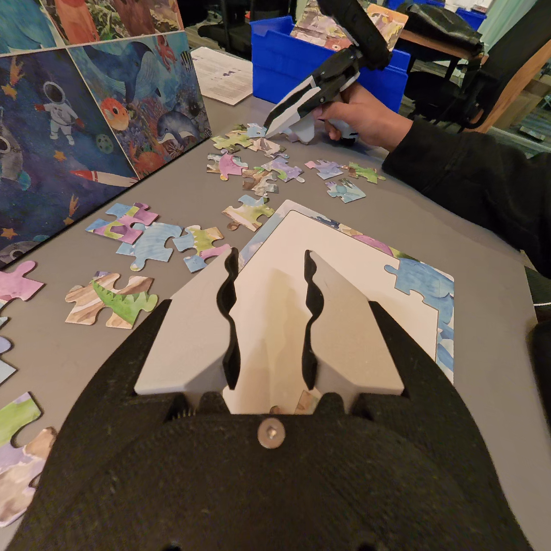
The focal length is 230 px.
I wonder if point x=190, y=329 is further away from the camera than point x=29, y=298. True or false?
=> False
Measure the straight-line distance from point x=295, y=192 to point x=98, y=283.
=> 23.9 cm
Would you say point x=295, y=192 or point x=17, y=105 is farther from the camera?
=> Point x=295, y=192
Estimate the distance from the camera to point x=98, y=283.
=> 18.8 cm
Depth of point x=403, y=222 from the viewer?
=> 31.0 cm
Determine whether point x=208, y=151 is positioned at a distance of less than 21 cm from the camera. True or false?
=> False
